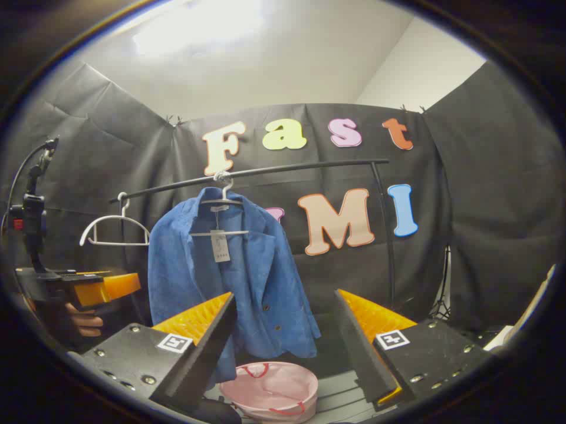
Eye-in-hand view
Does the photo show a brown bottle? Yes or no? no
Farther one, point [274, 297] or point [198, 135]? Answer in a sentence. Between point [274, 297] and point [198, 135], the object deeper in the scene is point [198, 135].
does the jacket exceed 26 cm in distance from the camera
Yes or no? yes
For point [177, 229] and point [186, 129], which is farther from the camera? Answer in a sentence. Of the pair point [177, 229] and point [186, 129], the one farther out is point [186, 129].
